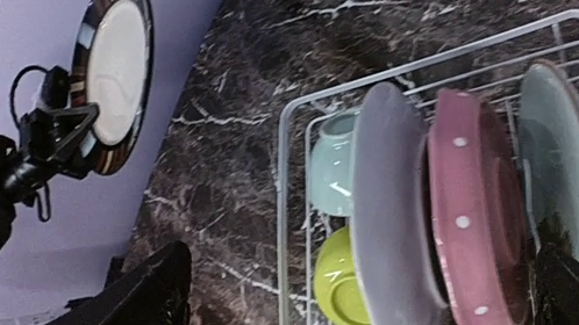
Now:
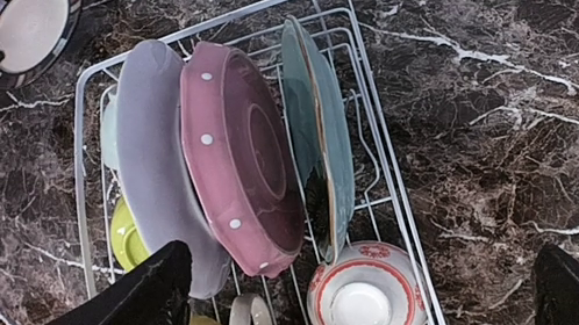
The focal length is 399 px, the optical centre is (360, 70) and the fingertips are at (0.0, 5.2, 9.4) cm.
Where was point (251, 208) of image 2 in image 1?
[501, 293]
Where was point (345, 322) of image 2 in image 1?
out of view
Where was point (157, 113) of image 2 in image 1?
[396, 180]
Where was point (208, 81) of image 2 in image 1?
[461, 148]
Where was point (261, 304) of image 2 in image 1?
out of view
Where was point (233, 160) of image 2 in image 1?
[489, 244]
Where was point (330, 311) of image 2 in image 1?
out of view
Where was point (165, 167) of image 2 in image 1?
[404, 245]
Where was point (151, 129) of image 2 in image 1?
[391, 202]
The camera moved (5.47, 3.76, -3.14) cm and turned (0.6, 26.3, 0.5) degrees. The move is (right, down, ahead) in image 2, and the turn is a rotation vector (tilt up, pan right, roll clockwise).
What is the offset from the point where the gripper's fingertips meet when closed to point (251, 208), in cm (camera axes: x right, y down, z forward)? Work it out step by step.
Match in image 1: (501, 293)
Lens distortion: too large to triangulate
Estimated depth ≈ 22.8 cm
Right of the camera ≈ -6.7 cm
Down from the camera ≈ 8.4 cm
From the fingertips = (right, down, depth) − fingertips = (-6.7, 8.4, 22.8) − (0.0, 5.2, 9.4) = (-6.7, 3.2, 13.4) cm
Between the fingers? no
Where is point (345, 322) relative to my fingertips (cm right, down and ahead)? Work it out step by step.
Match in image 1: out of view, so can't triangulate
Estimated depth ≈ 26.7 cm
Right of the camera ≈ -1.2 cm
Down from the camera ≈ 19.5 cm
From the fingertips = (right, down, depth) − fingertips = (-1.2, 19.5, 26.7) − (0.0, 5.2, 9.4) = (-1.2, 14.3, 17.3) cm
Between the fingers? no
